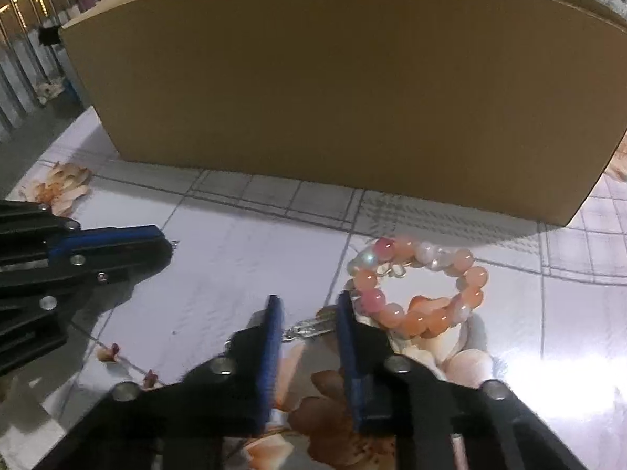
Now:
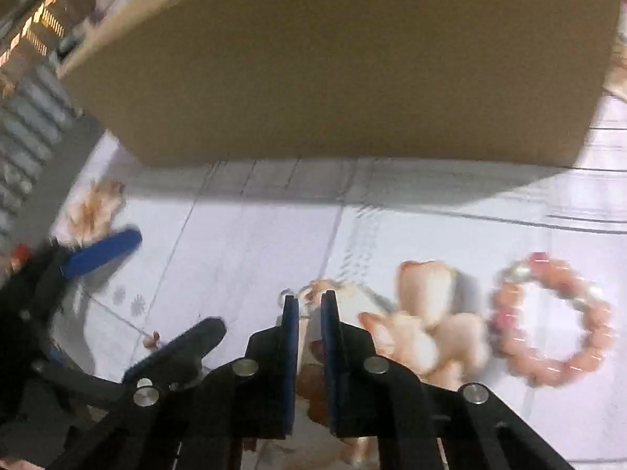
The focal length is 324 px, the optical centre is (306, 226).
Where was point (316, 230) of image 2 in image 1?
[320, 254]
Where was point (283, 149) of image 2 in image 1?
[290, 168]
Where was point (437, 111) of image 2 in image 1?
[461, 155]
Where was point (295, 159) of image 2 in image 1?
[298, 181]
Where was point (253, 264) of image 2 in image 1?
[245, 281]
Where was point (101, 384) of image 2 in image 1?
moved
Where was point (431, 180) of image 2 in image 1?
[438, 221]
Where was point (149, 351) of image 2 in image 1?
[106, 364]
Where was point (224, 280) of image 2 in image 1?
[209, 295]
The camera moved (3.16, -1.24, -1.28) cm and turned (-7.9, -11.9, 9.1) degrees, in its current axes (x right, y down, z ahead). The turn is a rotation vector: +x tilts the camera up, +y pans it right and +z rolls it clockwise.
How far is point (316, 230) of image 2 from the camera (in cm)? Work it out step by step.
Match in image 1: (320, 254)
Lens distortion: small
Corrected for the turn = (320, 254) rotated by (7.9, 11.9, -9.1) degrees = (390, 201)
Shift in x = 390 - 316 = 74 px
Pixels from centre = 390 - 306 = 84 px
Depth = (focal length × move right - pixels from centre × move ahead) / shift = (324 × 3.16 - 84 × (-1.28)) / 74 = (1023.84 - (-107.52)) / 74 = 1131.36 / 74 = 15.3 cm
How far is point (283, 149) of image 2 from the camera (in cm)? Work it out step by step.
Match in image 1: (290, 168)
Lens distortion: small
Corrected for the turn = (290, 168) rotated by (7.9, 11.9, -9.1) degrees = (345, 118)
Shift in x = 345 - 283 = 62 px
Pixels from centre = 345 - 306 = 39 px
Depth = (focal length × move right - pixels from centre × move ahead) / shift = (324 × 3.16 - 39 × (-1.28)) / 62 = (1023.84 - (-49.92)) / 62 = 1073.76 / 62 = 17.3 cm
